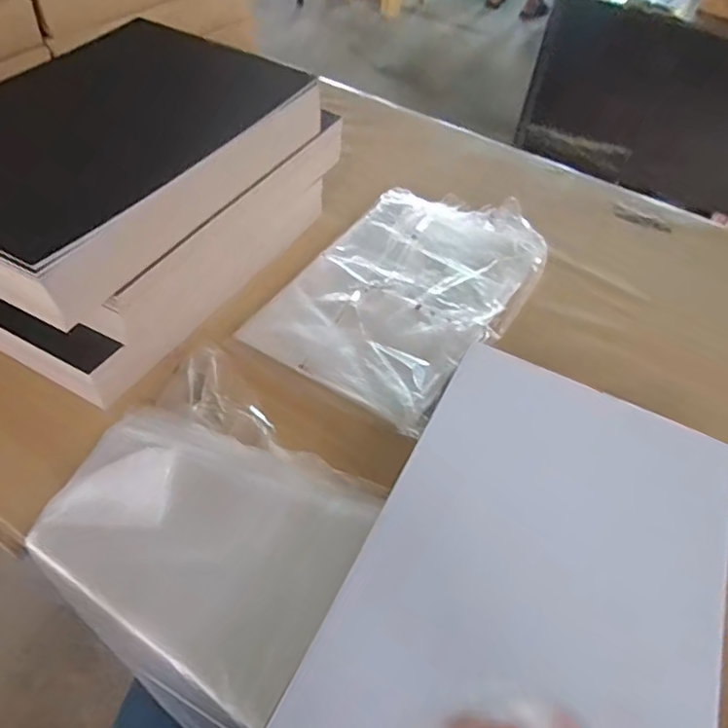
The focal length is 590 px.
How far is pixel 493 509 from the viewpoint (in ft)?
1.644

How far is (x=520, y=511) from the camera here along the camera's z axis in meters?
0.498

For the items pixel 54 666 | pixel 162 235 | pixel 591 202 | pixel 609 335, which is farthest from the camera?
pixel 54 666

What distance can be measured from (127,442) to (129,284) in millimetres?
142

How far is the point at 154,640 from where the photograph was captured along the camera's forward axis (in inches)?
17.84

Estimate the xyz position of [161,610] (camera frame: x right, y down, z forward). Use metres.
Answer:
(-0.160, 0.194, 0.465)

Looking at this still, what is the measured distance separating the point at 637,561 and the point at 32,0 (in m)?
0.975

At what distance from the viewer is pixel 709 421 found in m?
0.688

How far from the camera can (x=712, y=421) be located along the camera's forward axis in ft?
2.260

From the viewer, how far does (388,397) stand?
593 mm

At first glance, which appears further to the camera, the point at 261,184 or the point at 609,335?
the point at 609,335

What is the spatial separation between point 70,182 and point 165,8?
578 millimetres

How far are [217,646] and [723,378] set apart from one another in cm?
64.7

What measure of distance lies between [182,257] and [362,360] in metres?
0.209

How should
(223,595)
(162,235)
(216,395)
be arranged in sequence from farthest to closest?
(216,395) > (162,235) > (223,595)

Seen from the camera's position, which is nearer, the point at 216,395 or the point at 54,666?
the point at 216,395

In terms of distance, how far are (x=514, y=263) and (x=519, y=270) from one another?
0.011m

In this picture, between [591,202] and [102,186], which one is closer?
[102,186]

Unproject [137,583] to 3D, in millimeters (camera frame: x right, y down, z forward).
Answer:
(-182, 177, 475)

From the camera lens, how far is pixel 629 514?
476 mm

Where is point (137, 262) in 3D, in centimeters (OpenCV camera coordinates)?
(-19.9, -9.0, 51.9)

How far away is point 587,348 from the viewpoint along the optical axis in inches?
29.71

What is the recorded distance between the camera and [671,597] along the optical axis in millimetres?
434
